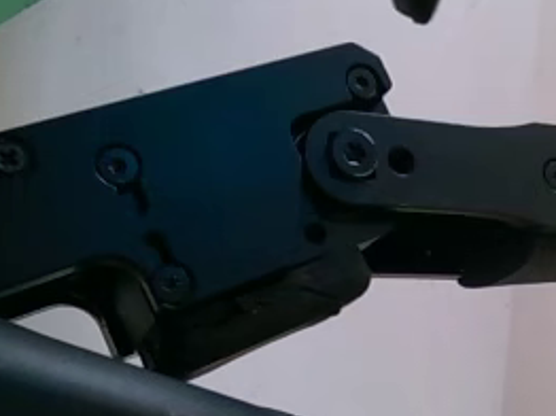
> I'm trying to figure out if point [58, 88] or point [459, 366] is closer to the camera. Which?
point [58, 88]
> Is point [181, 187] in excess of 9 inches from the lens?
no
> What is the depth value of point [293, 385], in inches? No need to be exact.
14 inches
